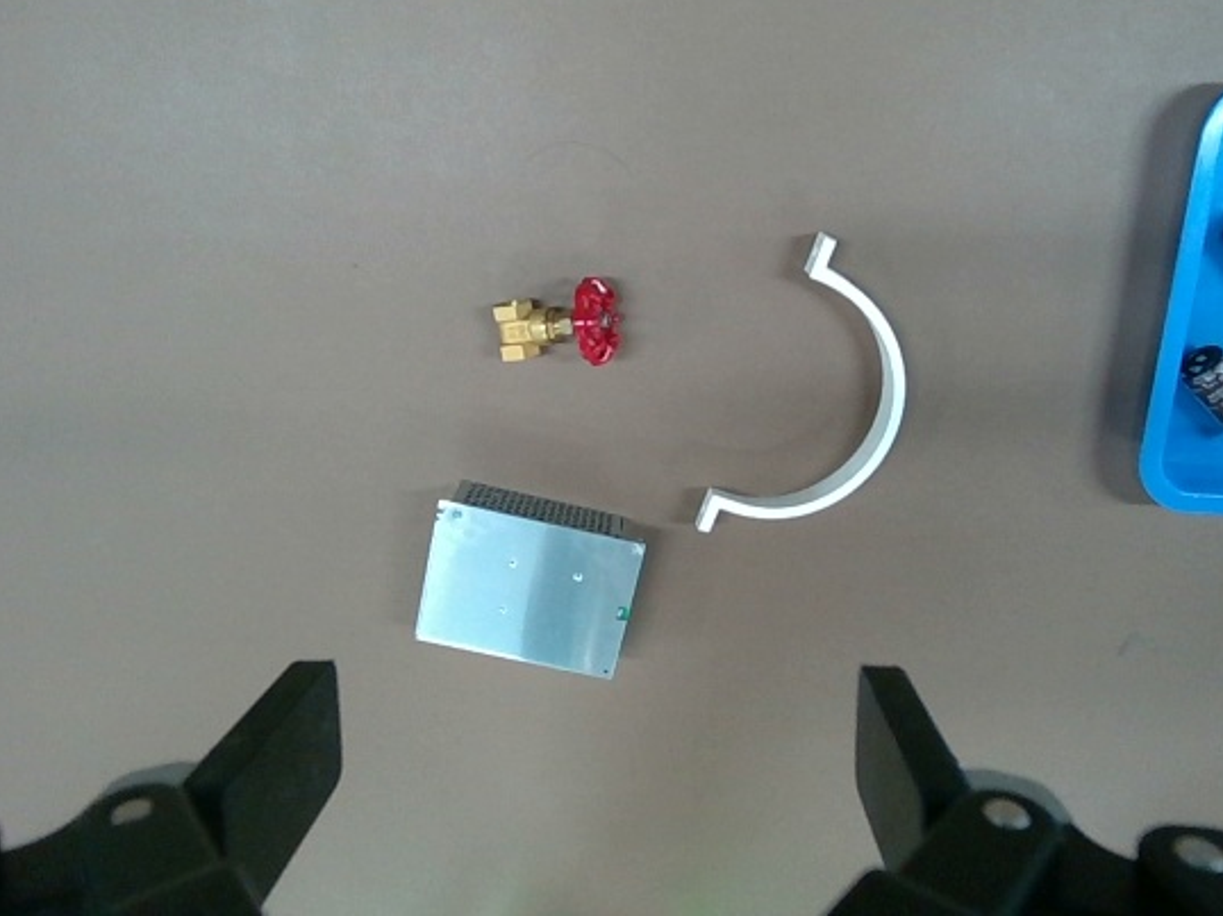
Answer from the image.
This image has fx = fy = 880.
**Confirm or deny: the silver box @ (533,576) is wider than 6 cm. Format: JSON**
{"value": true}

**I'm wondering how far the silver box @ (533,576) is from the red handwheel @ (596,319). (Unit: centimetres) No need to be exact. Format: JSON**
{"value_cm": 17}

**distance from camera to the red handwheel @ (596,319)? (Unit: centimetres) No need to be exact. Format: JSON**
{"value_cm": 51}

